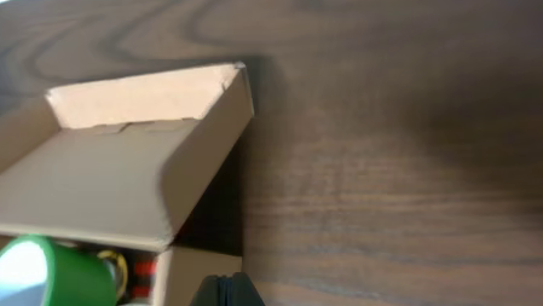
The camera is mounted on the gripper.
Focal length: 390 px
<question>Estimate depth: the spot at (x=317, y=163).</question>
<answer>roughly 27.8cm</answer>
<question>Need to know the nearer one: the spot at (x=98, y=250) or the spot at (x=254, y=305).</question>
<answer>the spot at (x=254, y=305)</answer>
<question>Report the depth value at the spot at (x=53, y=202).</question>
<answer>roughly 23.0cm</answer>
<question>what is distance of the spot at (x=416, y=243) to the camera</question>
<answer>roughly 24.5cm</answer>
